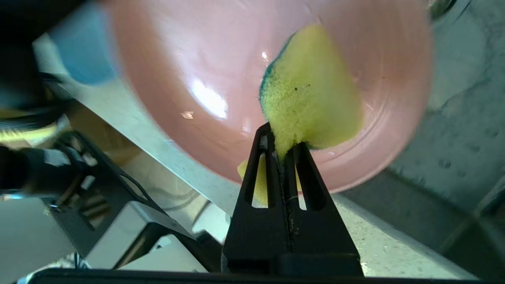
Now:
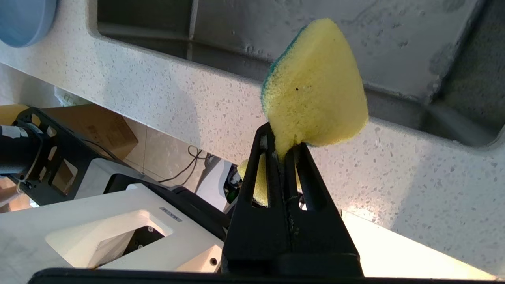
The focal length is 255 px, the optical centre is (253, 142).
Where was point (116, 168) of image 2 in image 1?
[150, 214]
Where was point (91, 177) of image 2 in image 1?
[125, 219]
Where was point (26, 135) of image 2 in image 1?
[69, 163]
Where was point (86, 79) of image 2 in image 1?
[143, 128]
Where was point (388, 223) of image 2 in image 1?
out of view
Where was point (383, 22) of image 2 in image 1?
[447, 126]
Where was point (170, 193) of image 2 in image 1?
[199, 247]
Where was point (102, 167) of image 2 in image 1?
[138, 212]
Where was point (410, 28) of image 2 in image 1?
[474, 140]
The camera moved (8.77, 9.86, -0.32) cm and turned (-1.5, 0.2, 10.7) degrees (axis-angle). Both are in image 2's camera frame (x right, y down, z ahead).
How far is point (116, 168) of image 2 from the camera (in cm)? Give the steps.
In image 1: (150, 214)
Lens distortion: small
With the camera's turn undone = (150, 214) rotated by (1.5, -0.2, -10.7) degrees = (164, 225)
Parallax in y = 225 - 168 = 57 px
Pixels from centre = 225 - 142 = 83 px
Depth = (focal length * move down - pixels from centre * move ahead) / parallax = (255 * 9.86 - 83 * (-0.32)) / 57 = (2514.3 - (-26.56)) / 57 = 2540.86 / 57 = 44.6 cm
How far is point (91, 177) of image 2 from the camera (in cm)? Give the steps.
In image 1: (125, 219)
Lens distortion: small
With the camera's turn undone = (125, 219) rotated by (1.5, -0.2, -10.7) degrees = (141, 234)
Parallax in y = 234 - 177 = 57 px
Pixels from centre = 234 - 142 = 92 px
Depth = (focal length * move down - pixels from centre * move ahead) / parallax = (255 * 9.86 - 92 * (-0.32)) / 57 = (2514.3 - (-29.44)) / 57 = 2543.74 / 57 = 44.6 cm
